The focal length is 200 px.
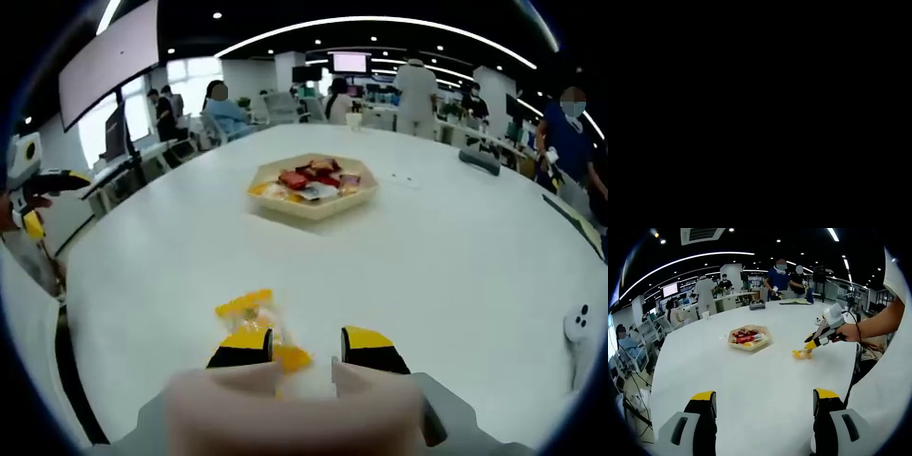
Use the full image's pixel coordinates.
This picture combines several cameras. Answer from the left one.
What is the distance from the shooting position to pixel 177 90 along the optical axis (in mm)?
3027

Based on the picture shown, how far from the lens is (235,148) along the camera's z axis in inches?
25.49

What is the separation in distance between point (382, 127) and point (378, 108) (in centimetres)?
38.6

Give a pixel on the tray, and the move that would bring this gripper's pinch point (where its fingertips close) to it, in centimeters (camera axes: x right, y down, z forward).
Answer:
(314, 184), offset (-0.1, -13.7, 18.2)

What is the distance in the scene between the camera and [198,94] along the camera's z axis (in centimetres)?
352.1

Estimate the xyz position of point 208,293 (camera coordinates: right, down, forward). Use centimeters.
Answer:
(-10.1, 6.0, 18.1)

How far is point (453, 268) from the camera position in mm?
183

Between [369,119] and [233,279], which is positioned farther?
[369,119]

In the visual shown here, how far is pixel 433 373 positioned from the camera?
4.17 inches

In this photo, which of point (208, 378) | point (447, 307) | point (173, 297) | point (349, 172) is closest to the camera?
point (208, 378)

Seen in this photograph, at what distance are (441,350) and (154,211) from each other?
51.0 centimetres

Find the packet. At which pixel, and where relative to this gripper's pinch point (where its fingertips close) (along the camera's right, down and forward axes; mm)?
(249,313), offset (-61, 12, 31)

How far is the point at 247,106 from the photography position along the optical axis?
3.20 metres

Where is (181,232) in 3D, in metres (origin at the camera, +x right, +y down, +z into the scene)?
(-0.195, -0.005, 0.269)

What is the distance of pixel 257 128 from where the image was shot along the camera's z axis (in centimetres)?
173.9

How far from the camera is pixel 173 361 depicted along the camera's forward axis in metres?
0.12

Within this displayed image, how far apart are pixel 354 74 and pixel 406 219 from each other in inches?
112.83

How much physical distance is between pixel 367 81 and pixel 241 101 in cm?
332.0

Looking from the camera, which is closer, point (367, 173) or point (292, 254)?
point (292, 254)
